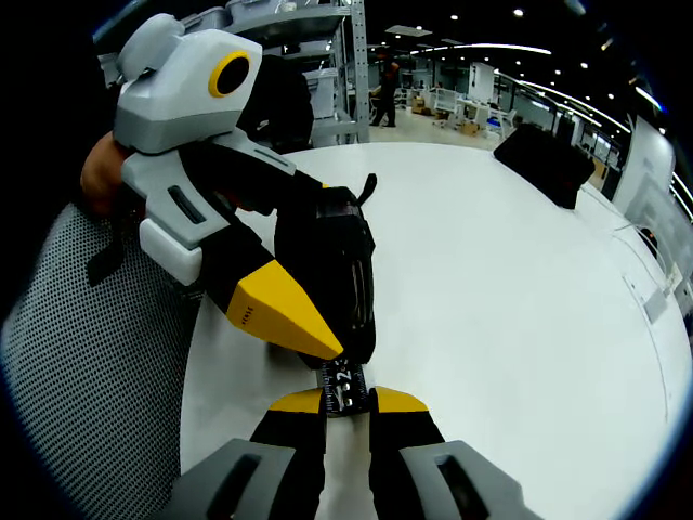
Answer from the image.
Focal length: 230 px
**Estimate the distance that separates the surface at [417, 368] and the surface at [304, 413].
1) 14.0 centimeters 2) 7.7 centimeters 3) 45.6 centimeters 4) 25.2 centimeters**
2

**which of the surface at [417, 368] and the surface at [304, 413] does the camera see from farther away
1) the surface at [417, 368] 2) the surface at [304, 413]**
1

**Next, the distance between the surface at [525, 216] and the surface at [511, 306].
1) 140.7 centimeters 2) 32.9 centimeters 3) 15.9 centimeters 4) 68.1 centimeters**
3

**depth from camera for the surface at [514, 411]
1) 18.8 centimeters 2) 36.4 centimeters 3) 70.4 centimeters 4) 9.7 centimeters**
4

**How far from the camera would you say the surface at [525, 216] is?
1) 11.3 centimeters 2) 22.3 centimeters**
2

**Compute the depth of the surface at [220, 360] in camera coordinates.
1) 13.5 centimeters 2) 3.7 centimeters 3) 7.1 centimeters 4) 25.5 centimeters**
1

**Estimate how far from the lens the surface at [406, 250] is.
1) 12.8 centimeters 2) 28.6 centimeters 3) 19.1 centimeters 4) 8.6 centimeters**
3

